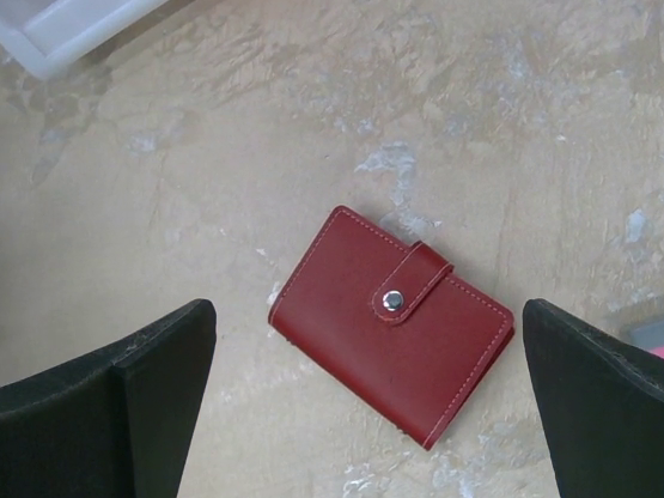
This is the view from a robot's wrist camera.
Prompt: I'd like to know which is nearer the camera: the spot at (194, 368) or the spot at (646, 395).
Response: The spot at (646, 395).

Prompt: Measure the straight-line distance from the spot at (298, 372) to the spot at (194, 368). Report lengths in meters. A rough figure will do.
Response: Approx. 0.15 m.

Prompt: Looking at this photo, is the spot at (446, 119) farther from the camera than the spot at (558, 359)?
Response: Yes.

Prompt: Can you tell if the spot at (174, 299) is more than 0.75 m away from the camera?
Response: No.

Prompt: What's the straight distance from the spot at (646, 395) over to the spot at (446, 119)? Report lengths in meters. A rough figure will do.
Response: Approx. 0.21 m.

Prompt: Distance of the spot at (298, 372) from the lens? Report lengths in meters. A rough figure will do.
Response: Approx. 0.28 m.

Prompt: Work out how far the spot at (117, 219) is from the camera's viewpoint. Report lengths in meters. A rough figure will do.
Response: Approx. 0.33 m.

